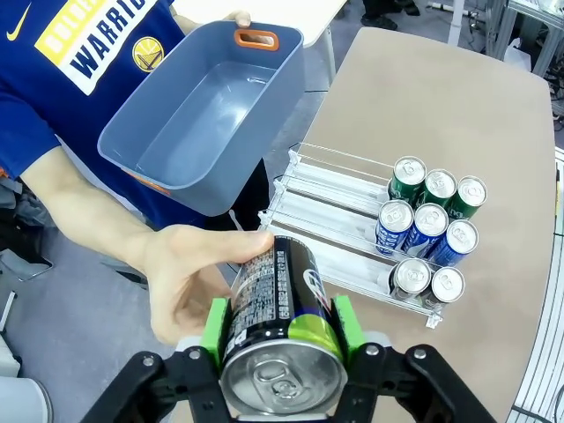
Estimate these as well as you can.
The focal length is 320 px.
Now find how far pixel (150, 248) is from the black can near (279, 322).
About 6.2 in apart.
Now find how far pixel (353, 183) is from pixel (491, 275).
About 13.0 in apart.
Now find how far pixel (83, 304) is from pixel (189, 105).
About 69.0 in apart.
Now find how far pixel (471, 16) is from pixel (480, 68).
About 79.8 in apart.
